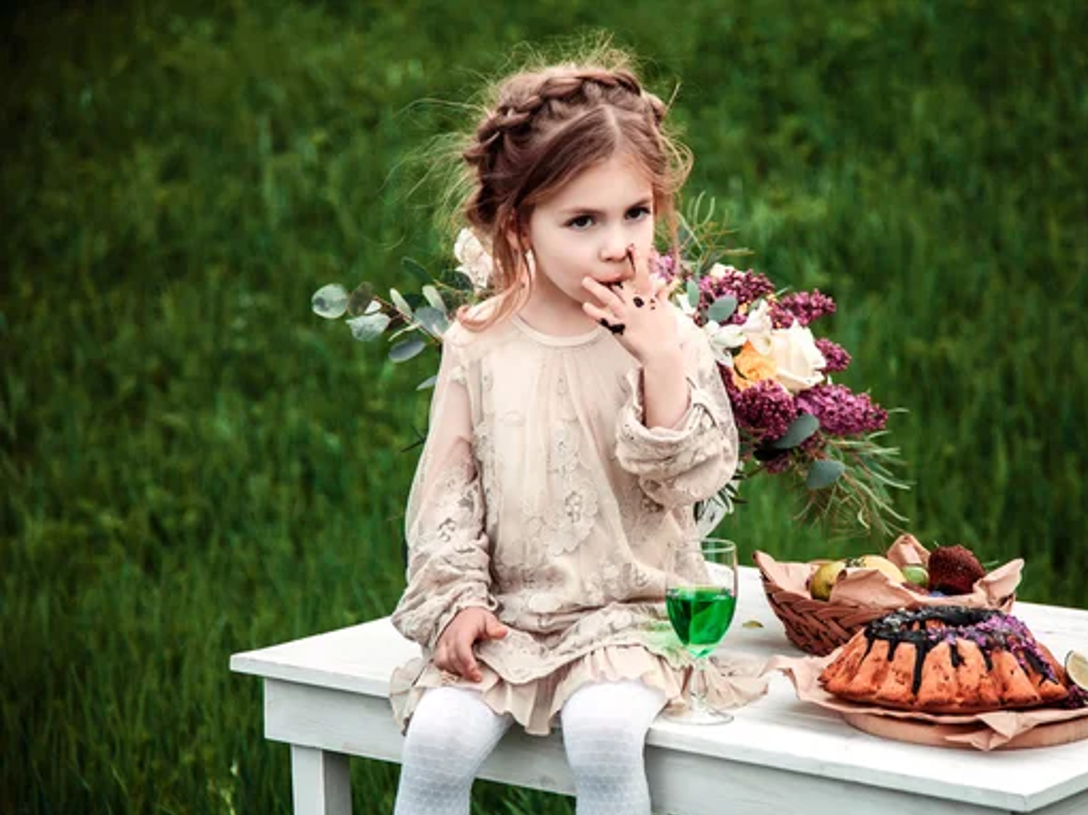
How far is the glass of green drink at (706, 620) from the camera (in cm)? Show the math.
Endpoints: (701, 539), (701, 725)
Actual size ≈ 27.1 cm
Size in the image = 725 - 539 = 186 px
Focal length ≈ 1940 px
Depth = focal length · actual size / size in the image = 1940 · 27.1 / 186 = 282.7 cm
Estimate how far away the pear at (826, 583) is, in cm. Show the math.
Endpoints: (834, 560), (814, 599)
Actual size ≈ 7.2 cm
Size in the image = √((834 - 814)² + (599 - 560)²) = 44 px
Depth = focal length · actual size / size in the image = 1940 · 7.2 / 44 = 317.5 cm
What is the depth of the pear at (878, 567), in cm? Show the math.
Endpoints: (857, 559), (907, 581)
Actual size ≈ 8.8 cm
Size in the image = √((907 - 857)² + (581 - 559)²) = 55 px
Depth = focal length · actual size / size in the image = 1940 · 8.8 / 55 = 310.4 cm
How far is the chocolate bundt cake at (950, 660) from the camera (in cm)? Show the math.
Endpoints: (818, 681), (1073, 681)
Actual size ≈ 35.6 cm
Size in the image = 1073 - 818 = 255 px
Depth = focal length · actual size / size in the image = 1940 · 35.6 / 255 = 270.8 cm
